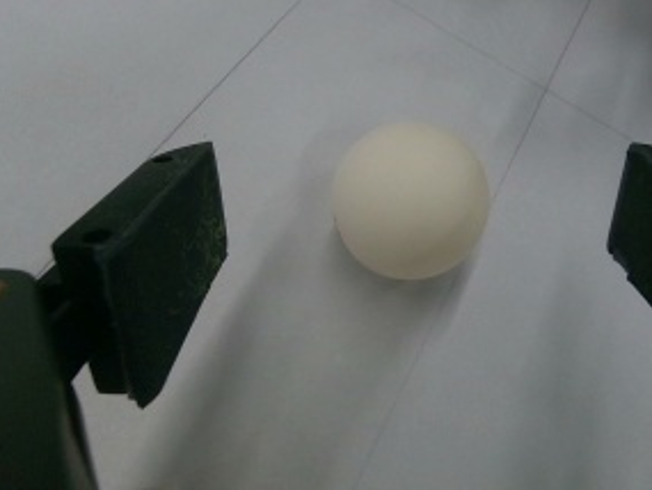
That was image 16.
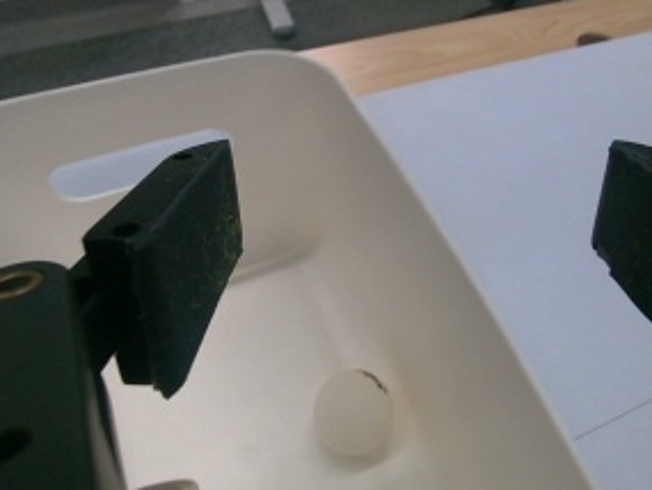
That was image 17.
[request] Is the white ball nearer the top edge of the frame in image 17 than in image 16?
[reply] no
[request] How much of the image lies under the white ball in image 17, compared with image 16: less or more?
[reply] less
